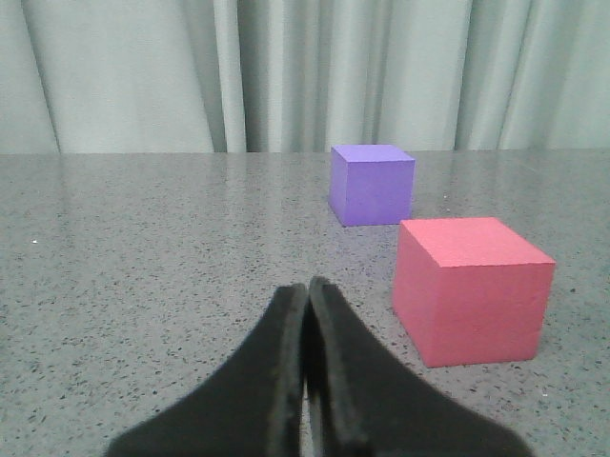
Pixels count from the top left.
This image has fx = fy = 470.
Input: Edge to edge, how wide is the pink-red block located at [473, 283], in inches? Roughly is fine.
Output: About 3 in
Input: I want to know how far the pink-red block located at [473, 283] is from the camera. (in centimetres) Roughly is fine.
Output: About 23 cm
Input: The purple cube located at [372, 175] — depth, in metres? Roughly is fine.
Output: About 0.40 m
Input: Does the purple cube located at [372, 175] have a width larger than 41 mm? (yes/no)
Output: Yes
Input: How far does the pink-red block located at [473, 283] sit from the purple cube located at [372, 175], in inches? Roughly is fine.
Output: About 7 in
